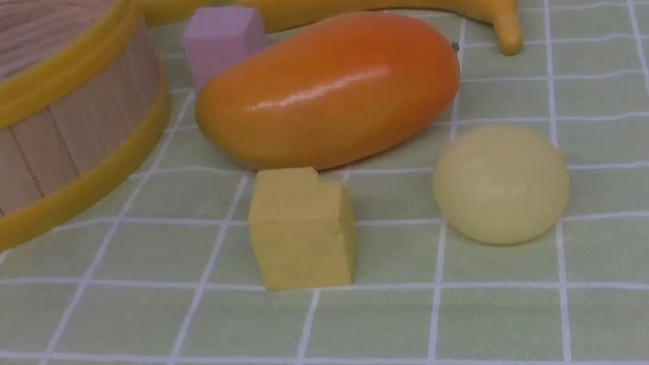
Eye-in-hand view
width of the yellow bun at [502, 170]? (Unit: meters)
0.054 m wide.
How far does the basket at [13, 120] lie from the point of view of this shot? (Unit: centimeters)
It's 34.3 cm away.
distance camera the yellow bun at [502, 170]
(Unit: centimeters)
32.2 cm from the camera.
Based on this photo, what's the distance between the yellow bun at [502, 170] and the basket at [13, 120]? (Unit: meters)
The distance is about 0.203 m.
